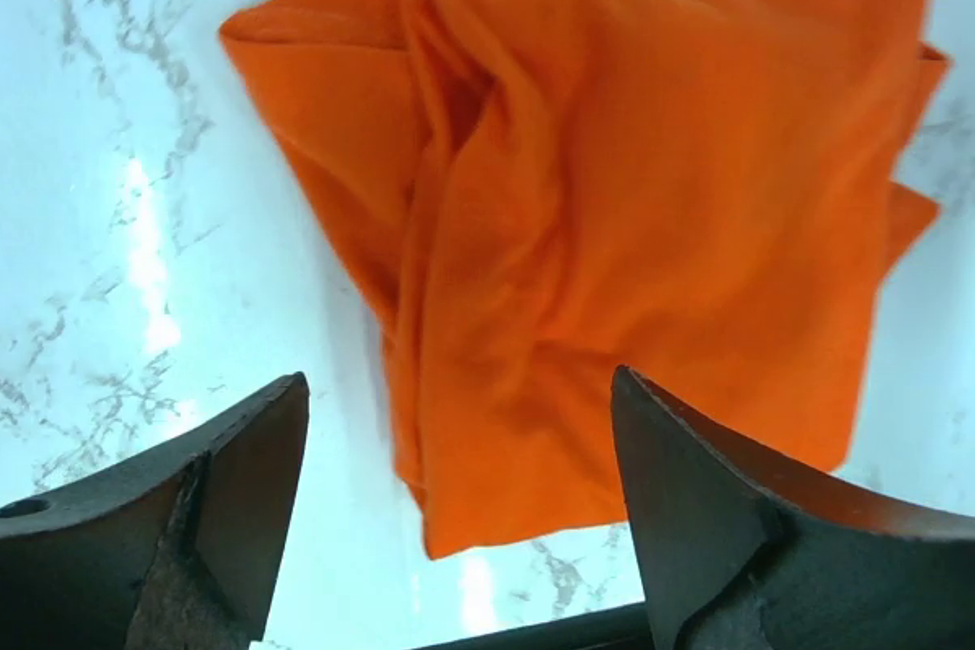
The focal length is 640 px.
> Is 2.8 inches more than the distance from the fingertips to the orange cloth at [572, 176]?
Nope
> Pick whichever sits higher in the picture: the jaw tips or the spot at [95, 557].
The jaw tips
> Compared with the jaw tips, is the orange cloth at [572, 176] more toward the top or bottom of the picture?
Top
